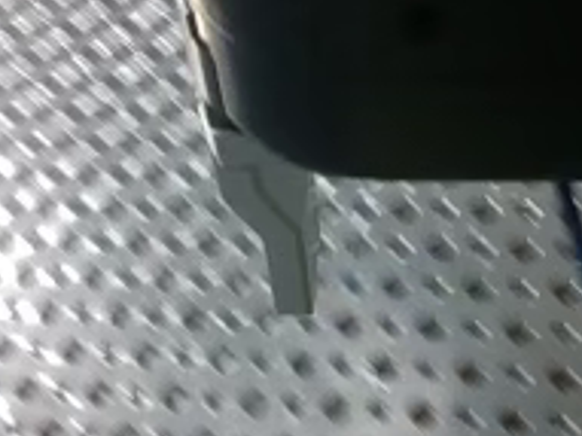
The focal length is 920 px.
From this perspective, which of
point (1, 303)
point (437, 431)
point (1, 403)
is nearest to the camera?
point (437, 431)

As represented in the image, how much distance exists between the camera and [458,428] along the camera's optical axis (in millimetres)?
274

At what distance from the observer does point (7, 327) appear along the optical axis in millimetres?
349

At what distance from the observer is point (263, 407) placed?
29.9 cm

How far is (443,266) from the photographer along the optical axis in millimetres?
302

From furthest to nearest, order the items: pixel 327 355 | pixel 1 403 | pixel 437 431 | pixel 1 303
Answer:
pixel 1 303, pixel 1 403, pixel 327 355, pixel 437 431

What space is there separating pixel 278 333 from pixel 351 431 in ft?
0.14

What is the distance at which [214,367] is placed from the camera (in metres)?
0.31

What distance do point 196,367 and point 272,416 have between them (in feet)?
0.11

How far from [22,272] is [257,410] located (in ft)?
0.37

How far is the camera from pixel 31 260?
0.36 metres

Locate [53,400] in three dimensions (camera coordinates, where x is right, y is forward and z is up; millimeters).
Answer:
(-81, 328, -63)

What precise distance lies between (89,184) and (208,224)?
0.185 ft

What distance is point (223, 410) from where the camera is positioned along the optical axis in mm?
304

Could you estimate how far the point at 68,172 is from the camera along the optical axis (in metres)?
0.38

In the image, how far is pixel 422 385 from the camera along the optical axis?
285mm

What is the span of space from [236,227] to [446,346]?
3.64 inches

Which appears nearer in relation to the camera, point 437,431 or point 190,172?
point 437,431

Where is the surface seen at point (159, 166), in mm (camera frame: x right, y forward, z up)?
(-49, 363, 20)

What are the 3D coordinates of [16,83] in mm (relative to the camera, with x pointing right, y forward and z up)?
(-114, 409, 56)

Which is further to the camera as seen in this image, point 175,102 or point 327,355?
point 175,102

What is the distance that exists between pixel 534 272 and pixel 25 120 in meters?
0.22

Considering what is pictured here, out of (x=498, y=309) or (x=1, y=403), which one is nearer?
(x=498, y=309)
